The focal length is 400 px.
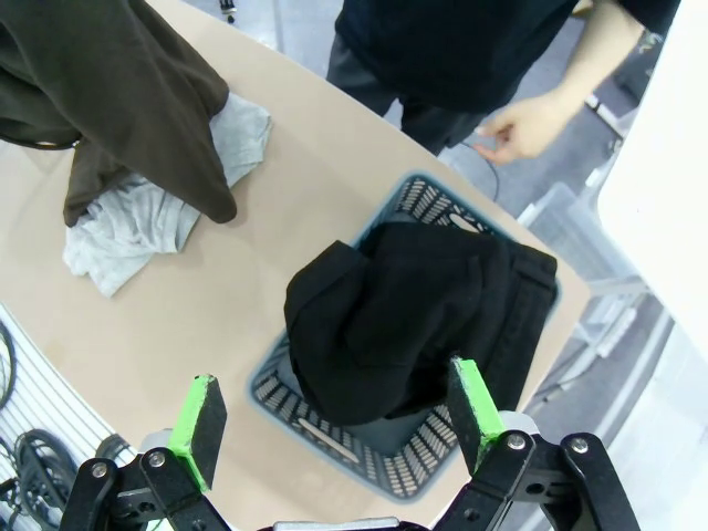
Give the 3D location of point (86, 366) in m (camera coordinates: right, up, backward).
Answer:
(-0.391, -0.134, -0.491)

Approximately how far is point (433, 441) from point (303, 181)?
370mm

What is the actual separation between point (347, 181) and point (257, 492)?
0.45m

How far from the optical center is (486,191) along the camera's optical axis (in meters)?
1.47

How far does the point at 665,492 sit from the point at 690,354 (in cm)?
62.4

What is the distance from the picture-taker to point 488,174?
4.834ft

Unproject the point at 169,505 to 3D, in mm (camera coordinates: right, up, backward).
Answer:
(-43, -54, -77)

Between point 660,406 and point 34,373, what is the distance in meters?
2.03

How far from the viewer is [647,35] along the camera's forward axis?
5.146 feet

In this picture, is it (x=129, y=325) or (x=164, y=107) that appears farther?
(x=129, y=325)

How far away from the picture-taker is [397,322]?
346 mm

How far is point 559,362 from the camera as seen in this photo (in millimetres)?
1440

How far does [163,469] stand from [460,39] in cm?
57.4

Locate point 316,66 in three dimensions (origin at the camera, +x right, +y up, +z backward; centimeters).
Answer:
(-14.5, 83.7, -146.3)

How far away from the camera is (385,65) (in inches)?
24.17

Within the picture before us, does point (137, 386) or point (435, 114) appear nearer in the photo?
point (137, 386)

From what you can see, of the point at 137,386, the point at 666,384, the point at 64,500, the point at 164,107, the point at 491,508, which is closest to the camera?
the point at 491,508

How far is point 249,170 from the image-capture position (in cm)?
52.6

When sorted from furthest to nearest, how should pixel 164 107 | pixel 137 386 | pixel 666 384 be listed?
pixel 666 384, pixel 137 386, pixel 164 107

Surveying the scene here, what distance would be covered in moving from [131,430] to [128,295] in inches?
7.68

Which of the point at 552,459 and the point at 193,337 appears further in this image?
the point at 193,337

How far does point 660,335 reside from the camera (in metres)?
1.45

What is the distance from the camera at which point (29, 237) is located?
1.643 ft
